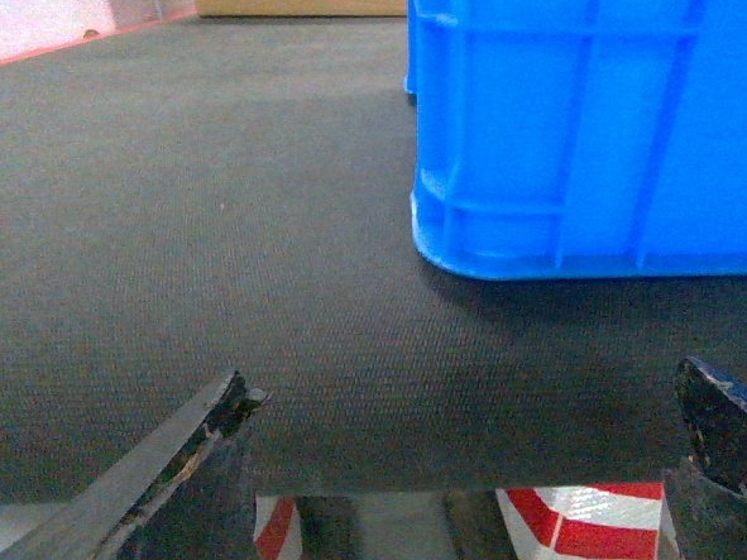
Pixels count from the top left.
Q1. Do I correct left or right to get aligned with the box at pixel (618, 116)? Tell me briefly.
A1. right

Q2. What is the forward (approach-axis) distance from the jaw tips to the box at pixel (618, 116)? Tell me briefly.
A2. Roughly 9.3 cm ahead of the tips.

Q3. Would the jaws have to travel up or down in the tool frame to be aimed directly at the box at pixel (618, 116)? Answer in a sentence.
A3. Move up.

